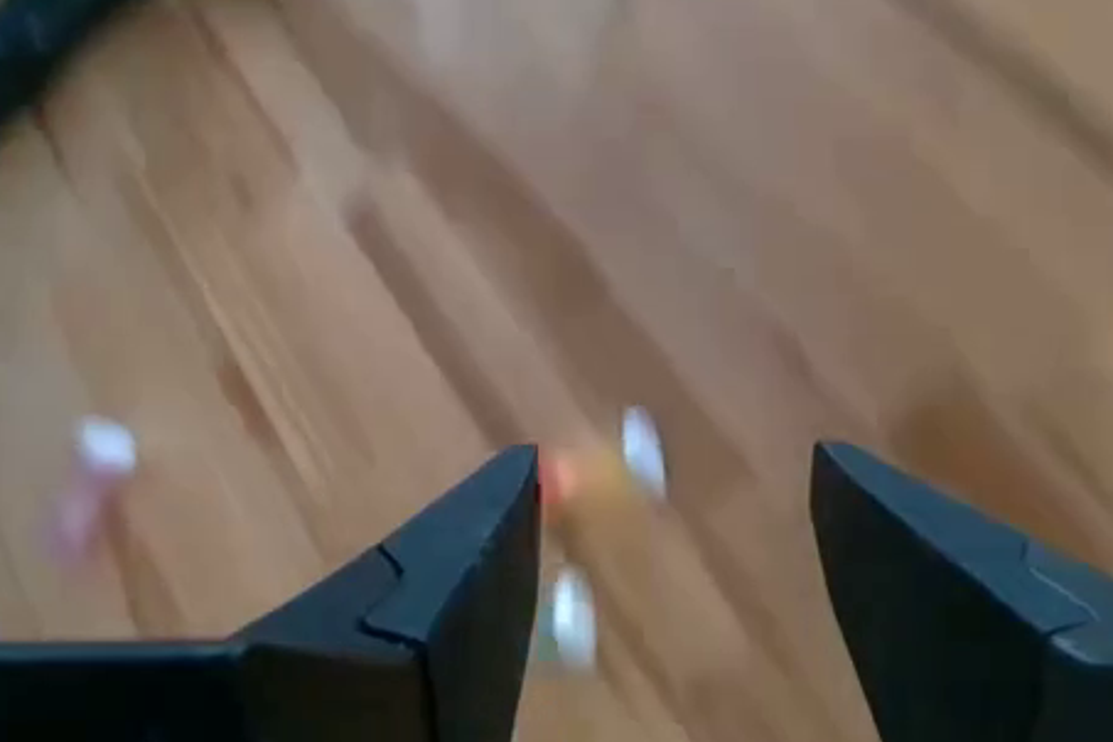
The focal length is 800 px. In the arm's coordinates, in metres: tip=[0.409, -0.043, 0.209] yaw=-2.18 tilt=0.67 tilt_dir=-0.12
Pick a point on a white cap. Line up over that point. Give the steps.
White cap: pixel (109, 448)
Where the gripper would land: (835, 499)
Gap right in the picture ≈ -0.367 m
Gap up in the picture ≈ 0.028 m
Picture right, in the arm's axes = (cos(yaw), sin(yaw)) = (cos(-2.18), sin(-2.18)) = (-0.572, -0.820)
Picture up, in the arm's axes = (-sin(yaw), cos(yaw)) = (0.820, -0.572)
Move = gap right × picture right + gap up × picture up = -0.367 × (-0.572, -0.820) + 0.028 × (0.820, -0.572) = (0.233, 0.285) m
Goal = tip + move = (0.409, -0.043) + (0.233, 0.285) = (0.642, 0.242) m
Length of the move = √(0.233² + 0.285²) = 0.368 m
Already lined up (within 0.02 m)? 0.368 ≥ 0.02, so no
